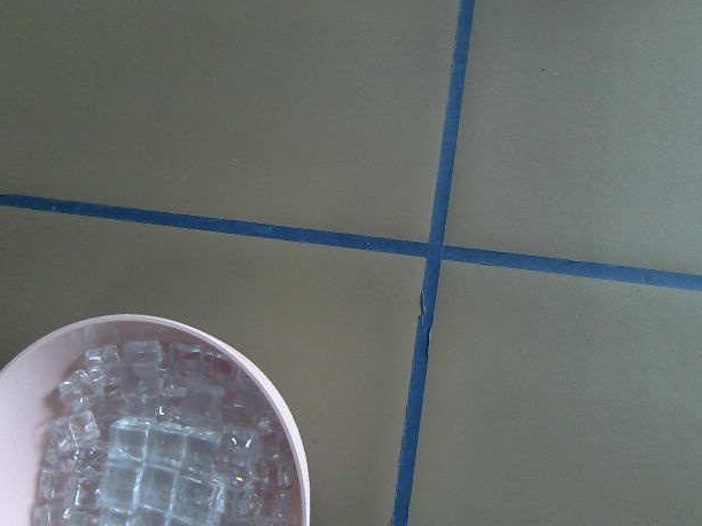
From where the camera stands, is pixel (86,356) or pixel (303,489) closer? Pretty sure it's pixel (303,489).
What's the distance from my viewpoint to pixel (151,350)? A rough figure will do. Around 34 cm.
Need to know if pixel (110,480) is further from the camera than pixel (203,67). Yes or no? No
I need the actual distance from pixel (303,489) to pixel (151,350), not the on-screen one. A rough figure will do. About 14 cm apart.
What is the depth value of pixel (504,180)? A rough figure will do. Its depth is about 36 cm.
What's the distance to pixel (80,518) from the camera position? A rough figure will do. Looks like 33 cm.
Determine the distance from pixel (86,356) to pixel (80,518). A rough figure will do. They're about 10 cm apart.
